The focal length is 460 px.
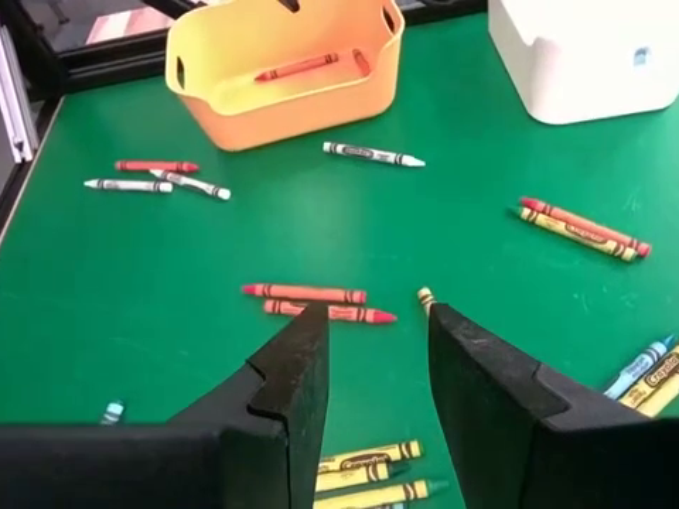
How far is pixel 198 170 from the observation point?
1.403 feet

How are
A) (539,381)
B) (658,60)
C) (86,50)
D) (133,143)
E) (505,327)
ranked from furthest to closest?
(86,50) > (133,143) > (658,60) > (505,327) > (539,381)

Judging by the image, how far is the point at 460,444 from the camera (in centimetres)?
8.6

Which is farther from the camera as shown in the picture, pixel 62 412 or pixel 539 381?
pixel 62 412

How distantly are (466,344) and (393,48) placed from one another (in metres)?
0.345

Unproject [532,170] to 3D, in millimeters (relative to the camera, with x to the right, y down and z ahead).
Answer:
(155, -68, 365)

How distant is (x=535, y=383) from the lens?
2.68 inches

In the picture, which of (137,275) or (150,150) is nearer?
(137,275)

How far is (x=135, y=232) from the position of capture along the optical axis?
395 millimetres

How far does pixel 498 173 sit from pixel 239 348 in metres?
0.242

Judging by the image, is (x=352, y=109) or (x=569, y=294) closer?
(x=569, y=294)

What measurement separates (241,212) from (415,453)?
0.234m

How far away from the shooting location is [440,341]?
3.70 inches

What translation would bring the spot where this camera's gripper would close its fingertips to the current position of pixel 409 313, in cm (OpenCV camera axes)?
(3.6, 2.2, 20.2)

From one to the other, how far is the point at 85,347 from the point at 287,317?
0.152 meters

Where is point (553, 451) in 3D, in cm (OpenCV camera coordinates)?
(2.7, 2.5, 5.7)

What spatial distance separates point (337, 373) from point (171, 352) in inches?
4.69

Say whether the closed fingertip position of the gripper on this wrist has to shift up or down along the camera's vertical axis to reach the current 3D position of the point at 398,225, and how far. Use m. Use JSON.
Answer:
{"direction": "up", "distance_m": 0.040}

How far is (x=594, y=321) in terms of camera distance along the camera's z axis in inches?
11.28

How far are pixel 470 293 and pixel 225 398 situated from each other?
0.269 meters

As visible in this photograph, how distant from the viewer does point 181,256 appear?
0.371 m

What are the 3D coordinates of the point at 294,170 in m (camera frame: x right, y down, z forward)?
(-0.039, -0.075, 0.408)

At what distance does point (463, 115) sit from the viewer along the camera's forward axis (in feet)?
1.362

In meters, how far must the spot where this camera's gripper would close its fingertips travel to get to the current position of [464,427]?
0.032

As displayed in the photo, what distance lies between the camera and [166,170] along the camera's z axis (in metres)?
0.429

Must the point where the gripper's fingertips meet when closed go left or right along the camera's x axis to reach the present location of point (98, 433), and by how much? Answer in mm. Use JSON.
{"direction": "left", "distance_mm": 30}

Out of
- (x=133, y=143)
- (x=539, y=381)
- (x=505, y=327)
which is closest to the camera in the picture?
(x=539, y=381)
